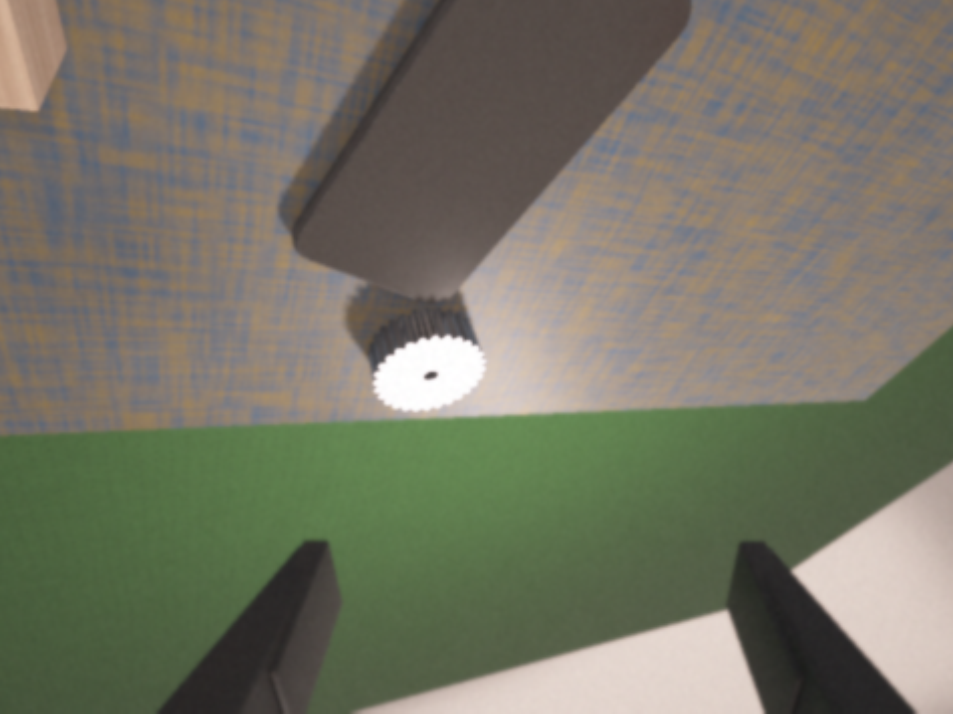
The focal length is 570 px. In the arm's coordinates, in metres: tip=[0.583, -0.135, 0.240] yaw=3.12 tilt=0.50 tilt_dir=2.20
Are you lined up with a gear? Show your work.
Gear: pixel (425, 359)
Spot straight below the gripper: (401, 181)
Error right in the picture ~ -0.007 m, ignoring height (the point only appears right of the landing spot because of the viewpoint)
Error up in the picture ~ -0.089 m
Picture right, in the arm's axes = (cos(yaw), sin(yaw)) = (cos(3.12), sin(3.12)) = (-1.000, 0.022)
Picture up, in the arm's axes = (-sin(yaw), cos(yaw)) = (-0.022, -1.000)
Move = error right * picture right + error up * picture up = -0.007 * (-1.000, 0.022) + (-0.089) * (-0.022, -1.000) = (0.009, 0.089) m
Goal = tip + move = (0.583, -0.135) + (0.009, 0.089) = (0.592, -0.046) m
Distance to move = sqrt(0.009**2 + 0.089**2) = 0.089 m
Lined up (within 0.02 m)? 0.089 >= 0.02, so no
